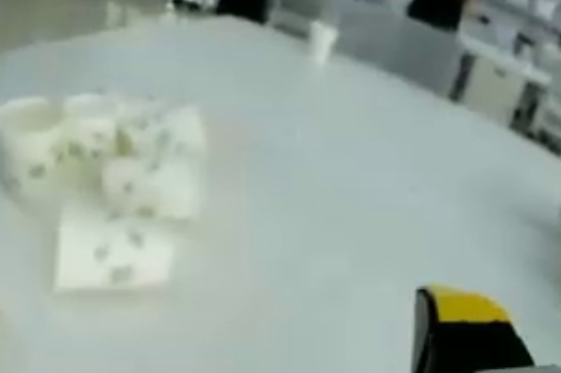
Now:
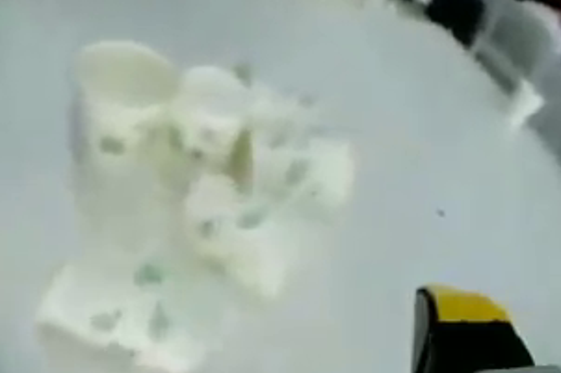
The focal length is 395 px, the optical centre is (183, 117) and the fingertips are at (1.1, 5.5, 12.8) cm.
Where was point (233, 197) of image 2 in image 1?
[134, 163]
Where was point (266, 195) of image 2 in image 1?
[153, 155]
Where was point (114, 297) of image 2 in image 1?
[100, 235]
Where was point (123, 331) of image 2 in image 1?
[113, 256]
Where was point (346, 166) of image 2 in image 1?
[196, 121]
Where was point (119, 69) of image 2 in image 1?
[23, 115]
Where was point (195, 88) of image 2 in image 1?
[74, 108]
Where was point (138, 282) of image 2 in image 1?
[111, 221]
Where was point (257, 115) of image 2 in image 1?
[121, 119]
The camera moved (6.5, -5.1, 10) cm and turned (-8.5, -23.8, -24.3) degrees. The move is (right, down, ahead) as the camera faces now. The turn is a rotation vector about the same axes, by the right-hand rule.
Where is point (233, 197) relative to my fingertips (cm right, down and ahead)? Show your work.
In image 1: (134, 163)
Lens distortion: small
Without the rotation = (134, 163) rotated by (8.5, 23.8, 24.3) degrees = (294, 116)
Disparity in y = 116 - 197 = -81 px
Pixels from centre = 116 - 117 = -1 px
Depth = (focal length * move down - pixels from centre * move ahead) / disparity = (395 * (-5.1) - (-1) * 10) / (-81) = (-2014.5 - (-10)) / (-81) = -2004.5 / (-81) = 24.7 cm
Right of the camera = (x - centre x) * depth / focal length = (233 - 183) * 24.7 / 395 = 3.1 cm
Down from the camera = (y - centre y) * depth / focal length = (197 - 117) * 24.7 / 395 = 5.0 cm
Offset = (right, down, depth) - fingertips = (3.1, 5.0, 24.7) - (1.1, 5.5, 12.8) = (2.0, -0.5, 11.9) cm
Between the fingers? no
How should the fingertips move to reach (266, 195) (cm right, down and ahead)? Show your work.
In image 1: (153, 155)
Lens distortion: small
Without the rotation = (153, 155) rotated by (8.5, 23.8, 24.3) degrees = (316, 117)
Disparity in y = 117 - 195 = -78 px
Pixels from centre = 117 - 117 = 0 px
Depth = (focal length * move down - pixels from centre * move ahead) / disparity = (395 * (-5.1) - 0 * 10) / (-78) = (-2014.5 - 0) / (-78) = -2014.5 / (-78) = 25.8 cm
Right of the camera ~ 5.6 cm
Down from the camera ~ 5.3 cm
Offset = (right, down, depth) - fingertips = (5.6, 5.3, 25.8) - (1.1, 5.5, 12.8) = (4.5, -0.2, 13.0) cm
Between the fingers? no
